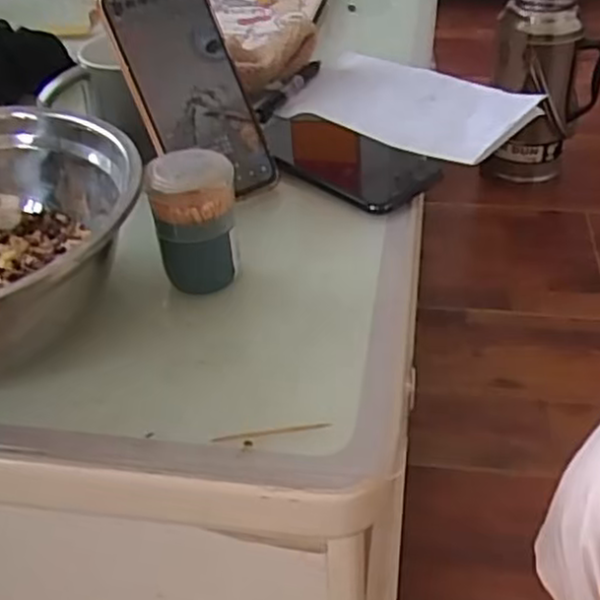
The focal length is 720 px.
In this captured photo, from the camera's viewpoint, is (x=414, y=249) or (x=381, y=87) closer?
(x=414, y=249)

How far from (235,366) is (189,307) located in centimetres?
5.9

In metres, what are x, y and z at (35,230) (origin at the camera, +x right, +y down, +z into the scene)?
(-0.161, -0.043, 0.445)

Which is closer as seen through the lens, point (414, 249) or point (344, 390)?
point (344, 390)

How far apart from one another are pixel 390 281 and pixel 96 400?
0.187 m

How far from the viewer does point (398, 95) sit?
2.079ft

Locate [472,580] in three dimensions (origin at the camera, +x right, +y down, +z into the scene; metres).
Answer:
(0.183, 0.297, 0.775)

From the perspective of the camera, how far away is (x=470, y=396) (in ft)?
3.165

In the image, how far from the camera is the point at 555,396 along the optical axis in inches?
38.17

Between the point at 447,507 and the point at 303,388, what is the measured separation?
0.538 m

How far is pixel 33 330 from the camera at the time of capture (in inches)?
13.94

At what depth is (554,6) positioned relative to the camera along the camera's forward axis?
3.754 feet

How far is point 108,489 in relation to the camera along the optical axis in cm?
34.3

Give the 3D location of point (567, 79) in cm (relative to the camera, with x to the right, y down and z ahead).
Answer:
(46.6, -38.3, 123.2)

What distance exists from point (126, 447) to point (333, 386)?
10.4 cm

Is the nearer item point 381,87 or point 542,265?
point 381,87

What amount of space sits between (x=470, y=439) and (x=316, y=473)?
625 millimetres

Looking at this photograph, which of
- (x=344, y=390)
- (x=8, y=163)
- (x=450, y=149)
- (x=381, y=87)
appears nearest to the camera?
(x=344, y=390)

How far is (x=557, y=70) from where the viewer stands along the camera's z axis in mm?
1211

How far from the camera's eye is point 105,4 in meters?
0.464

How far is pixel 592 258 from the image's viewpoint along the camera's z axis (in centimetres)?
118.1

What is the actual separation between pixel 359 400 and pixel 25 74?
46.6 cm

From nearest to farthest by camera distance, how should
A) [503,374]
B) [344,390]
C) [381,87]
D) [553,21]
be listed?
1. [344,390]
2. [381,87]
3. [503,374]
4. [553,21]
